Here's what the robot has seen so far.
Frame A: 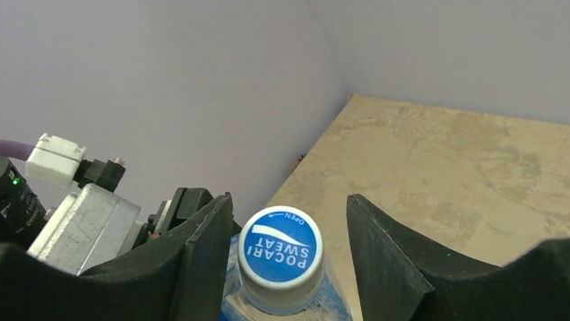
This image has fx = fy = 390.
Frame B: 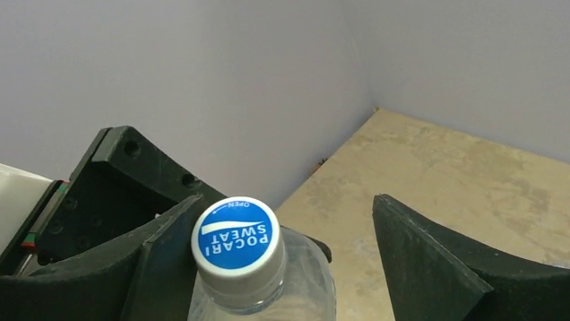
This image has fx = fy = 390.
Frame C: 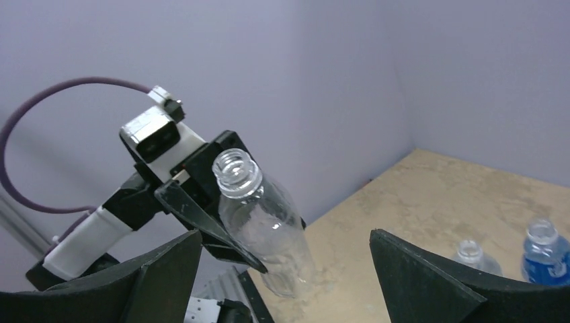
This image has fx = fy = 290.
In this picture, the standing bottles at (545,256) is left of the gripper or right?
right
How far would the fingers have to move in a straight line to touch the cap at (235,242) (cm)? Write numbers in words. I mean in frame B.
three centimetres
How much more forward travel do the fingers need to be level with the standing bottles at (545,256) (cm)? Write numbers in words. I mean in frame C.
eleven centimetres
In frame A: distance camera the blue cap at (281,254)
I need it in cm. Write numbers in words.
thirteen centimetres
